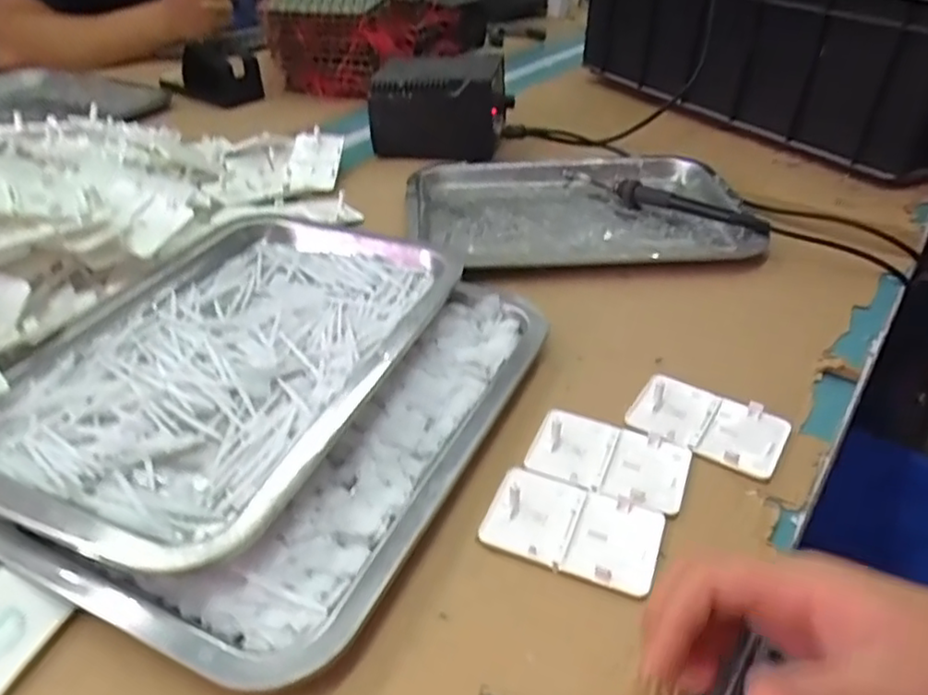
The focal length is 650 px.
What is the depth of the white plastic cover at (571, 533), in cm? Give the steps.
Endpoints: (490, 503), (657, 558)
Actual size ≈ 9.0 cm
Apparent size = √((657 − 490)² + (558 − 503)²) = 176 px
Depth = focal length × actual size / apparent size = 650 × 9.0 / 176 = 33.2 cm
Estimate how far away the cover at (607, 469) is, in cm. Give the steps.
Endpoints: (534, 438), (685, 488)
Actual size ≈ 9.0 cm
Apparent size = √((685 − 534)² + (488 − 438)²) = 159 px
Depth = focal length × actual size / apparent size = 650 × 9.0 / 159 = 36.8 cm
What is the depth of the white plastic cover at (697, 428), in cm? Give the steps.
Endpoints: (639, 392), (782, 451)
Actual size ≈ 9.2 cm
Apparent size = √((782 − 639)² + (451 − 392)²) = 155 px
Depth = focal length × actual size / apparent size = 650 × 9.2 / 155 = 38.6 cm
